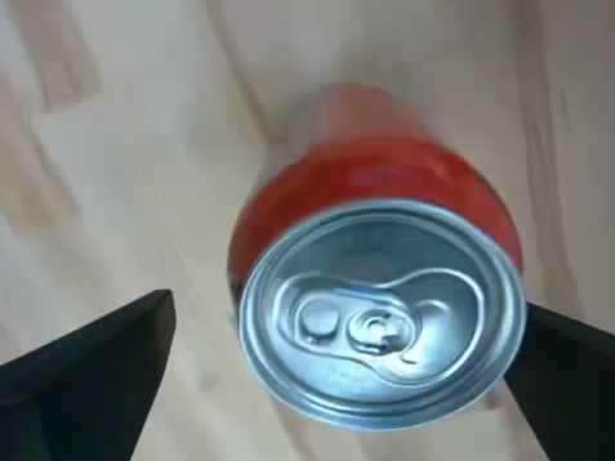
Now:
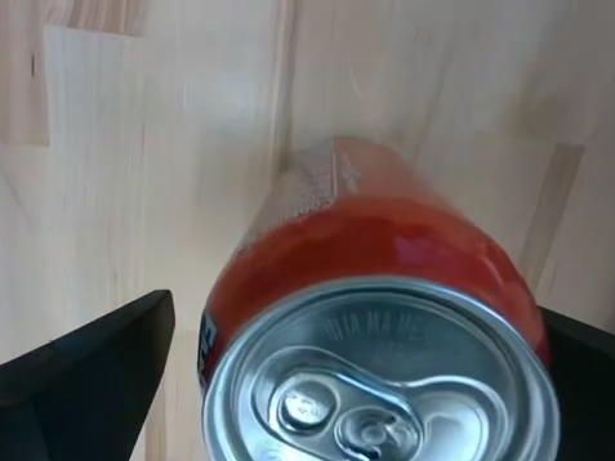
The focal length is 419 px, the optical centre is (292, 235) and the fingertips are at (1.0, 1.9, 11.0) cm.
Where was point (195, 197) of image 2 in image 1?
[210, 196]
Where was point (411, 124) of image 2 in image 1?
[359, 48]
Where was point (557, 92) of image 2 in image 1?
out of view
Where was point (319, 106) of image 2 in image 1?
[272, 71]
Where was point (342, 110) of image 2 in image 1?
[293, 65]
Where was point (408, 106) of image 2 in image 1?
[347, 33]
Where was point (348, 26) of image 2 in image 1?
out of view
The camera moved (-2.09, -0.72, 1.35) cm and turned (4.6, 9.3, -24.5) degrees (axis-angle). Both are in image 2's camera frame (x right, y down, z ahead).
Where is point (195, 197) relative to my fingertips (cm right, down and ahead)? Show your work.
Same point in image 1: (210, 196)
Lens distortion: small
Corrected for the turn = (210, 196) rotated by (-4.6, -9.3, 24.5) degrees = (157, 182)
Parallax in x = 157 - 195 = -38 px
Pixels from centre = 157 - 292 = -135 px
Depth = (focal length * move right - pixels from centre * move ahead) / parallax = (419 * (-2.09) - (-135) * 1.35) / (-38) = (-875.71 - (-182.25)) / (-38) = -693.46 / (-38) = 18.2 cm
Right of the camera = (x - centre x) * depth / focal length = (195 - 292) * 18.2 / 419 = -4.2 cm
Down from the camera = (y - centre y) * depth / focal length = (197 - 235) * 18.2 / 419 = -1.7 cm
Offset = (right, down, depth) - fingertips = (-4.2, -1.7, 18.2) - (1.0, 1.9, 11.0) = (-5.2, -3.6, 7.2) cm
Between the fingers? no
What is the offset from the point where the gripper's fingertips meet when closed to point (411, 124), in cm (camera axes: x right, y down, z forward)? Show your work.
Same point in image 1: (359, 48)
Lens distortion: small
Corrected for the turn = (359, 48) rotated by (-4.6, -9.3, 24.5) degrees = (352, 118)
Parallax in x = 352 - 411 = -59 px
Pixels from centre = 352 - 292 = 60 px
Depth = (focal length * move right - pixels from centre * move ahead) / parallax = (419 * (-2.09) - 60 * 1.35) / (-59) = (-875.71 - 81) / (-59) = -956.71 / (-59) = 16.2 cm
Right of the camera = (x - centre x) * depth / focal length = (411 - 292) * 16.2 / 419 = 4.6 cm
Down from the camera = (y - centre y) * depth / focal length = (124 - 235) * 16.2 / 419 = -4.3 cm
Offset = (right, down, depth) - fingertips = (4.6, -4.3, 16.2) - (1.0, 1.9, 11.0) = (3.6, -6.2, 5.2) cm
Between the fingers? no
